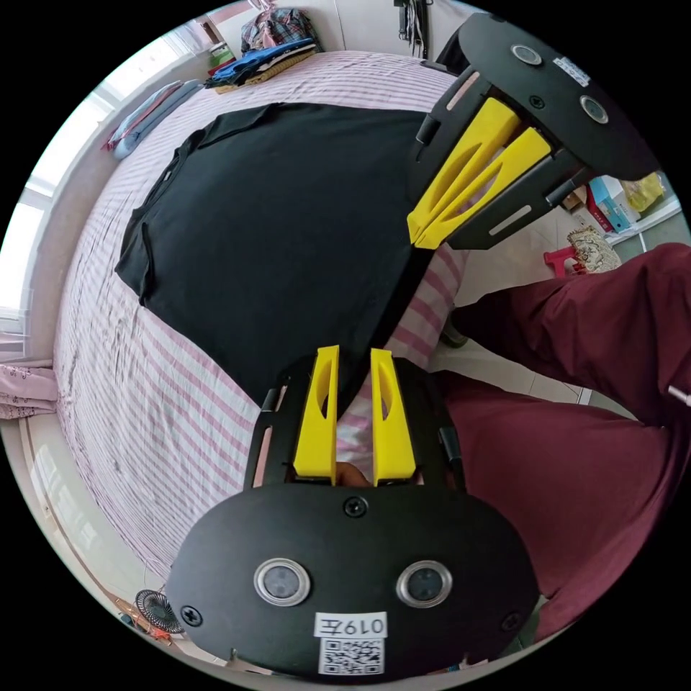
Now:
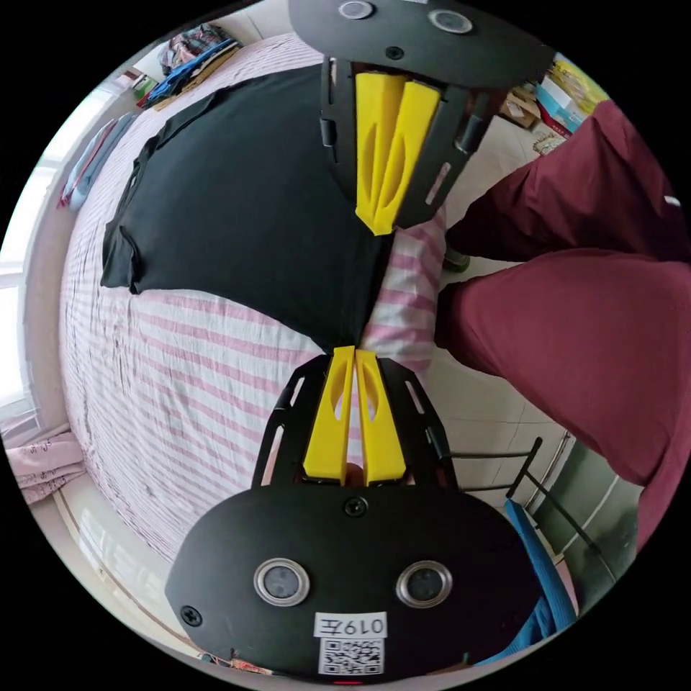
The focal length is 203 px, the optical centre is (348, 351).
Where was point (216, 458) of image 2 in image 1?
[186, 474]
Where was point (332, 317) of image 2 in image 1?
hidden
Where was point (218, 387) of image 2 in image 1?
[201, 428]
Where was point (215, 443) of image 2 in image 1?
[189, 463]
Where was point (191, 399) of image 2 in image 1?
[176, 423]
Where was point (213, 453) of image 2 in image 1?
[185, 469]
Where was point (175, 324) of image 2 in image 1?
[174, 360]
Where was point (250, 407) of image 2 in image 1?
[224, 455]
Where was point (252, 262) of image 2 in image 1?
[247, 348]
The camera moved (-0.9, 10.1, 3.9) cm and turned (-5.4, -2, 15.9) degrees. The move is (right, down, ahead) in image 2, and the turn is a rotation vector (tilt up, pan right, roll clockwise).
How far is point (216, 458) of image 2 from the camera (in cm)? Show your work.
Match in image 1: (186, 474)
Lens distortion: too large to triangulate
Depth by eye ~ 25.1 cm
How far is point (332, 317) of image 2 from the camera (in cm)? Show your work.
Match in image 1: hidden, so can't triangulate
Depth by eye ~ 18.9 cm
